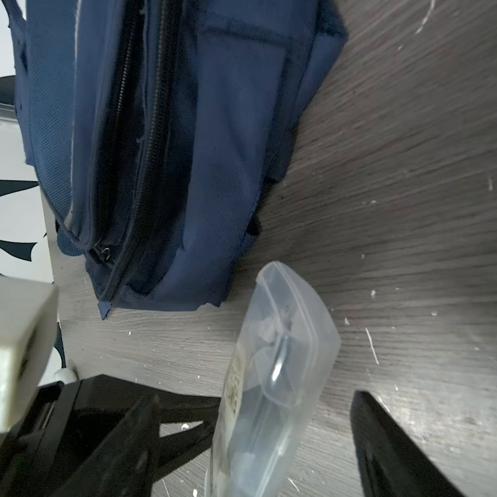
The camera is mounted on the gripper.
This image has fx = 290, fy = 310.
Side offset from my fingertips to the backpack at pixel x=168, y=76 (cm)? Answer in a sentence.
The lateral move that lines the hand up with the backpack at pixel x=168, y=76 is 4.5 cm left.
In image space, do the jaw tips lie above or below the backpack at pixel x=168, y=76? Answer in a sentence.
The jaw tips appear below the backpack at pixel x=168, y=76 in the photo.
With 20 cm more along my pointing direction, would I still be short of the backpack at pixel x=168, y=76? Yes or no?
No.
